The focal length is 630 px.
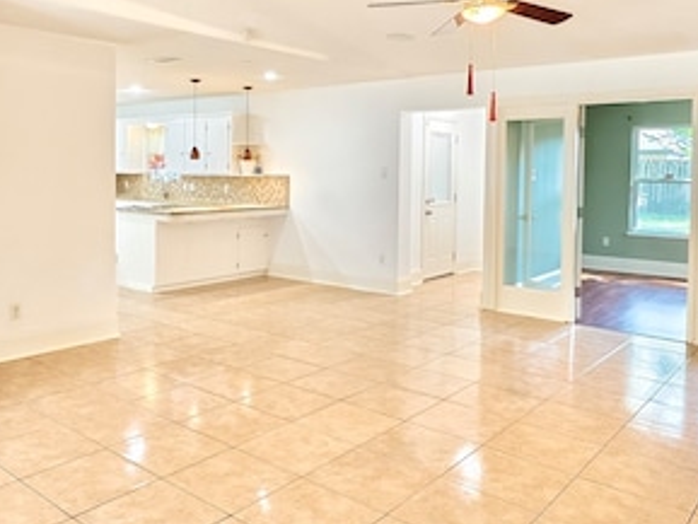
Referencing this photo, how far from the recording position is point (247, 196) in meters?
8.36

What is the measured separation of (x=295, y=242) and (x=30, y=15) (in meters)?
4.85

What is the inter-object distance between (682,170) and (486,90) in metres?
3.81

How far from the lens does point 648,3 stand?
170 inches

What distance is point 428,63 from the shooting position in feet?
20.7

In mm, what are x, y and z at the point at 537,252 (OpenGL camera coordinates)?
(1869, 159, -6817)

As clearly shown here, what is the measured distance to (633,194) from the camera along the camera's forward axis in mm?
9444

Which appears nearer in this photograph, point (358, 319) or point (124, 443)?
point (124, 443)

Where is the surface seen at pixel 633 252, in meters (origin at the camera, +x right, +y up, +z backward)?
(3.93, 0.23, -9.57)

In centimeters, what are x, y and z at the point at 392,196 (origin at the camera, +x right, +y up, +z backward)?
(45, 81, -747)

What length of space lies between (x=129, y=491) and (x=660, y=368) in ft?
13.3

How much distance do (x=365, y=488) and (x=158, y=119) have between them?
8343 millimetres

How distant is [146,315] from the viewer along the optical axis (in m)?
6.24

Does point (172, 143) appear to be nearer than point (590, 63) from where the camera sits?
No

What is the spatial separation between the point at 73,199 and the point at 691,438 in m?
4.48

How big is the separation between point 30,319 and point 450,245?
5642 mm

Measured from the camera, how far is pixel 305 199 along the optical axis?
818 cm

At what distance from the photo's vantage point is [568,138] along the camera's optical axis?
20.7 ft

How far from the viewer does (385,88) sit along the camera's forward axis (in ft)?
23.9

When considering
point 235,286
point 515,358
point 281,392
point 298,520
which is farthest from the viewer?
point 235,286

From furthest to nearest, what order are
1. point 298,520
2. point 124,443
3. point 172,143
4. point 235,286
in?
1. point 172,143
2. point 235,286
3. point 124,443
4. point 298,520

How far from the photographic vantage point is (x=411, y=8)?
434 cm

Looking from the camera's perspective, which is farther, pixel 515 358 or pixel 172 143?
pixel 172 143
